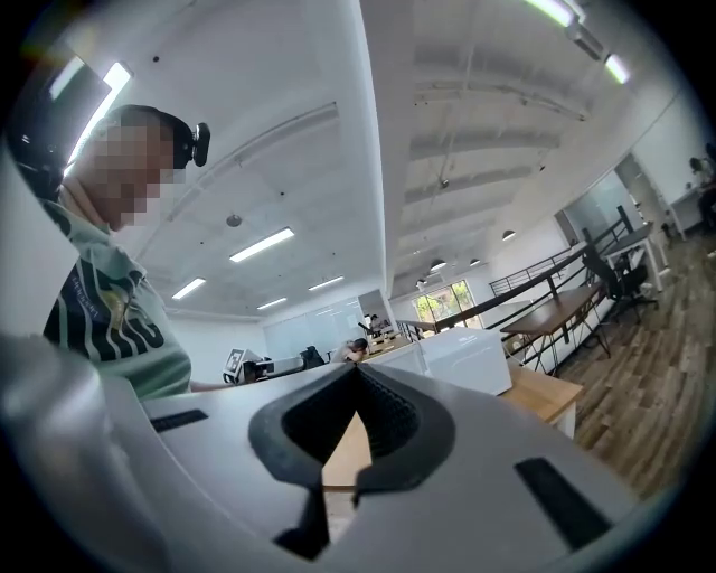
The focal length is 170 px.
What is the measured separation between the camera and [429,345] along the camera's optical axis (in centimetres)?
78.7

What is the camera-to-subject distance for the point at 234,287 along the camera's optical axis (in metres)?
5.054

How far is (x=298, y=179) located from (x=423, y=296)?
5.888 metres

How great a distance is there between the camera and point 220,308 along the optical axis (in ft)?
15.718

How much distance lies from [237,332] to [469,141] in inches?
333.09

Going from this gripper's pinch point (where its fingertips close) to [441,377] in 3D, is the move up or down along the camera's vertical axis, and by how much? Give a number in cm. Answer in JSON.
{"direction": "down", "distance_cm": 28.5}

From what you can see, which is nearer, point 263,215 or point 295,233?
point 263,215

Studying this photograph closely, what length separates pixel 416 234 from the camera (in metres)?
5.287

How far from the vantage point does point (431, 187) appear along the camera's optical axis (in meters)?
3.478

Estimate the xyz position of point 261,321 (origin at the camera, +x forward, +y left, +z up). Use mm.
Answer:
(6471, 4063, -1558)

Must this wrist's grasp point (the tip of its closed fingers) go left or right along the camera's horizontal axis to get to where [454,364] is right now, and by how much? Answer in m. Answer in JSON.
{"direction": "right", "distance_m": 0.358}

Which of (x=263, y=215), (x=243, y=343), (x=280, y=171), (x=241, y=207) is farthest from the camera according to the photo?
(x=243, y=343)

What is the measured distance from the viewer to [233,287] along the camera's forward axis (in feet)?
16.451

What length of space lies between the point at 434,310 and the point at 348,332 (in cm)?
346.5

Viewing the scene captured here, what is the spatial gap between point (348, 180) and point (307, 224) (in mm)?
1380

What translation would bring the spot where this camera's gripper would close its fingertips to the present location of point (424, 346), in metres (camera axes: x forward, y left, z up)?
(0.685, -0.341, -0.257)

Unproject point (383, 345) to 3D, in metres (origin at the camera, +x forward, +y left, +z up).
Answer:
(2.823, -0.435, -1.050)

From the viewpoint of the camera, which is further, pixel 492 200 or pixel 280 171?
pixel 492 200

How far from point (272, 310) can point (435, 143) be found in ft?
23.953

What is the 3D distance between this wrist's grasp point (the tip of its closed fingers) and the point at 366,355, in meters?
2.548

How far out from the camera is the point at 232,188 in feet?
6.780

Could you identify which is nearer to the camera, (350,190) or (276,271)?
(350,190)

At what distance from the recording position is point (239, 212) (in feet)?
8.426

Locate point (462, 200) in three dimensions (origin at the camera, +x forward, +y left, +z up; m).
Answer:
(4.099, -2.983, 2.394)

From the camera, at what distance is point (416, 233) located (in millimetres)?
5217

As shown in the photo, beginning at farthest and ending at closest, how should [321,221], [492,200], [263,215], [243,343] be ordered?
[243,343] > [492,200] > [321,221] > [263,215]

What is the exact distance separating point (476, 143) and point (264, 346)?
8.883m
